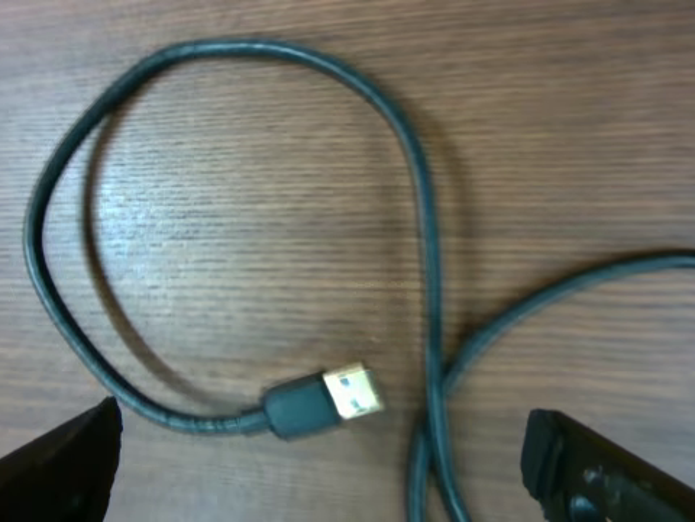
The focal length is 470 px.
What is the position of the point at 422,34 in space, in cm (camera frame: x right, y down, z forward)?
(2.2, -6.8, 14.1)

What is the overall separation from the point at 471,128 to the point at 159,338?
120 mm

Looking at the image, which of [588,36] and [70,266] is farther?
[70,266]

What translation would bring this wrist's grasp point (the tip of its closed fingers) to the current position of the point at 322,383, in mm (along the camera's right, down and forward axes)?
(-3, 1, 42)

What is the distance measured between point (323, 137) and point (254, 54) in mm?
36

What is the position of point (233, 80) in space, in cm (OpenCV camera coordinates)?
(-3.7, -5.8, 15.0)

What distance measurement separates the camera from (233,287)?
151 millimetres

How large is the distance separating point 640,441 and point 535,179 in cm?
7.9

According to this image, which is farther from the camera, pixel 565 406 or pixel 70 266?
pixel 70 266

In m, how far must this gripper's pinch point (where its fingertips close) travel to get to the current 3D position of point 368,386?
0.043

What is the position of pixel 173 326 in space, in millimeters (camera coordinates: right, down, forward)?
(-58, 22, 154)

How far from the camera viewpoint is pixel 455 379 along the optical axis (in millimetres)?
140

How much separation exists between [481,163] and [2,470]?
0.129 meters

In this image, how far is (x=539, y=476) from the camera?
98mm

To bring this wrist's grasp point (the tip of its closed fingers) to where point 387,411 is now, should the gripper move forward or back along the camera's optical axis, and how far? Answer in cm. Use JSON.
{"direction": "forward", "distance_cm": 4.9}

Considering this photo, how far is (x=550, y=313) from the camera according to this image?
0.448 feet

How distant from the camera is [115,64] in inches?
6.13

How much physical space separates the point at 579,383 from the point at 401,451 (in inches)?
2.18

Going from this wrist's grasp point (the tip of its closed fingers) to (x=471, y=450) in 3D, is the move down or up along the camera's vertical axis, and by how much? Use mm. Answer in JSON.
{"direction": "down", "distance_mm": 21}

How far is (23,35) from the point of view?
161 mm

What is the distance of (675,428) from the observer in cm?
13.2

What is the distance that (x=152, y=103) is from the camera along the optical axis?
0.505 feet

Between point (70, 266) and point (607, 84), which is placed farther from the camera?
point (70, 266)

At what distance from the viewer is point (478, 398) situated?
140 mm

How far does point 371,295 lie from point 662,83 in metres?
0.100
